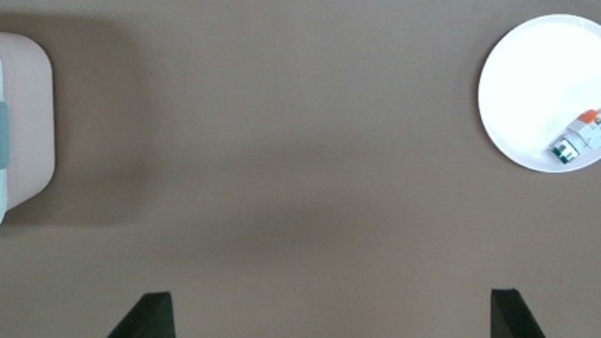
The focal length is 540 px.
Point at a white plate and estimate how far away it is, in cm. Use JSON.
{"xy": [532, 96], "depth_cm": 64.1}
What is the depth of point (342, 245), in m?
0.664
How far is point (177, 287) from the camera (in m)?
0.671
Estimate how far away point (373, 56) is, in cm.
64.0
